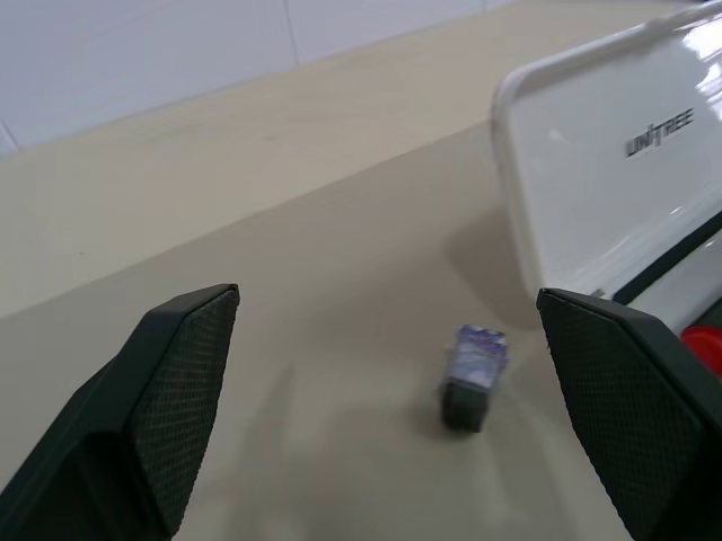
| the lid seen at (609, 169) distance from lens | 17.7 centimeters |
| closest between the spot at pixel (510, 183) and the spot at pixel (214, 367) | The spot at pixel (214, 367) |
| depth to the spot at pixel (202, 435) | 7.9 centimeters |
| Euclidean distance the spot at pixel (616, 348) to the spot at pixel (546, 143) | 10.3 centimeters |
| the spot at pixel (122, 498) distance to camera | 6.1 centimeters |
